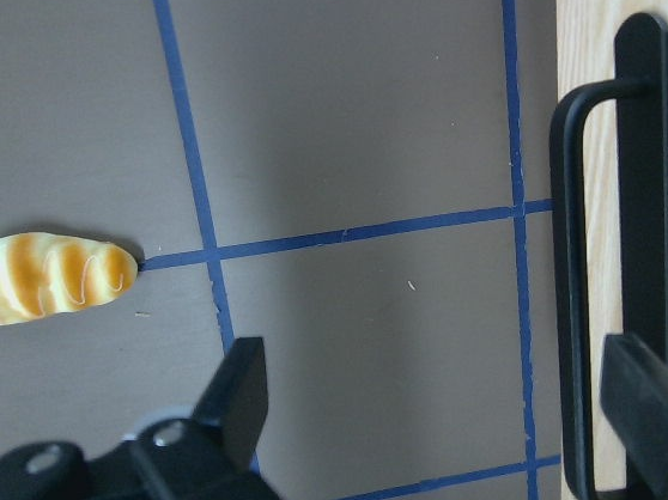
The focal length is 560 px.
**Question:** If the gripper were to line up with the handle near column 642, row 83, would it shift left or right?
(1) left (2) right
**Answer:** (2)

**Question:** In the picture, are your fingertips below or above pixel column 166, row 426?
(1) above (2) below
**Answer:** (1)

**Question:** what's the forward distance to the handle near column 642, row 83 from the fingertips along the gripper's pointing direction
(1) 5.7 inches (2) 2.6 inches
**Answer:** (2)

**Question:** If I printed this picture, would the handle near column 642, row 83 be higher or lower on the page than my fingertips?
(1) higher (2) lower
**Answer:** (1)

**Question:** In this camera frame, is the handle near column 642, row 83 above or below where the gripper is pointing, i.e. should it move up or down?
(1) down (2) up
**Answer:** (2)

